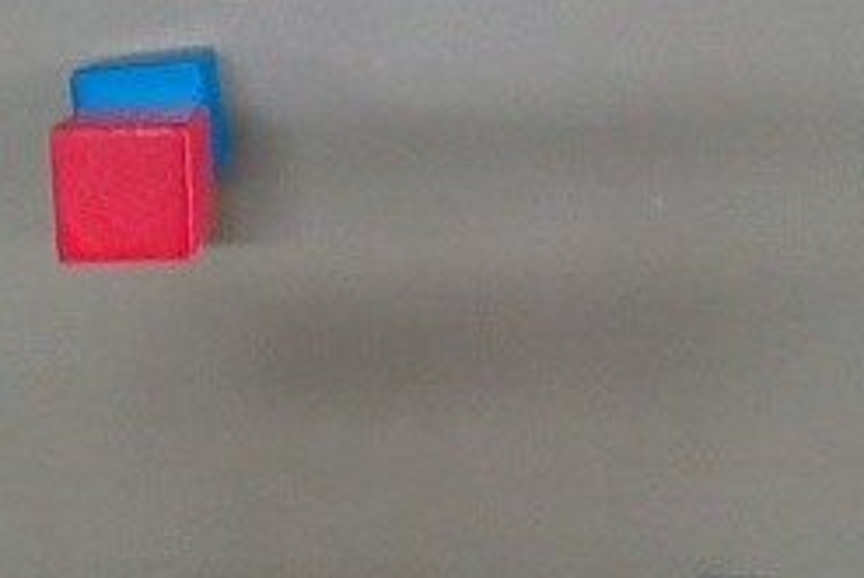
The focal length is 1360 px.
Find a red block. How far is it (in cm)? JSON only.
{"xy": [134, 197], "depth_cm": 47.2}
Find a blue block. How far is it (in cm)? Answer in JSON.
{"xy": [173, 75], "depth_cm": 52.2}
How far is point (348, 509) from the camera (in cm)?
59.5
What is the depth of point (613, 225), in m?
0.575
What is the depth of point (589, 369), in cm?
58.5
